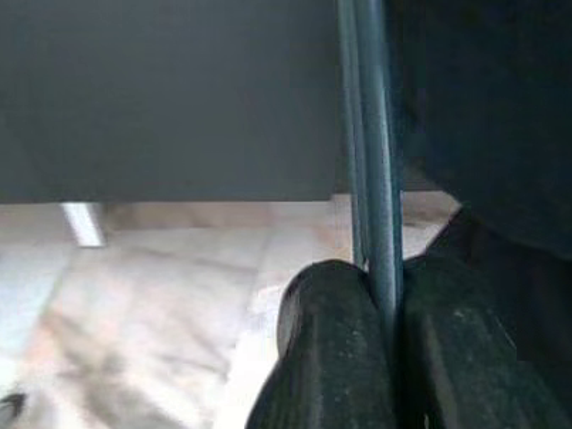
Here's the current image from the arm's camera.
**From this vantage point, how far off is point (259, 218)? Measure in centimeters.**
102.5 cm

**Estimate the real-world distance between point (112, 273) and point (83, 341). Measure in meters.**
0.120 m

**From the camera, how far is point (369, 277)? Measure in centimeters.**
8.2 cm

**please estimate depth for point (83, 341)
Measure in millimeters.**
866 mm

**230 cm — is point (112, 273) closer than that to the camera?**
Yes

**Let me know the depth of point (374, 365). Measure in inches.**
2.5 in

